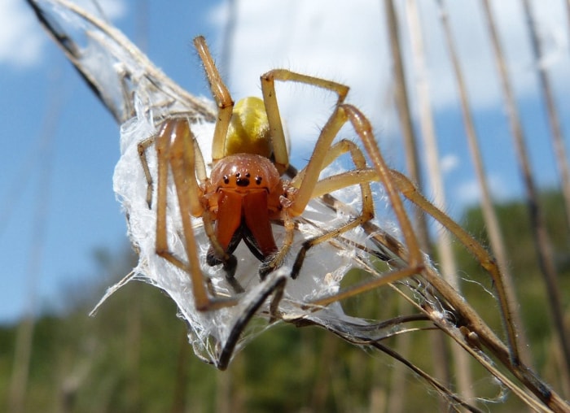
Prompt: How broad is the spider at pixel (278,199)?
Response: approximately 3.0 centimeters

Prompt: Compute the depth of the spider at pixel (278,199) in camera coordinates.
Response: approximately 7.2 centimeters

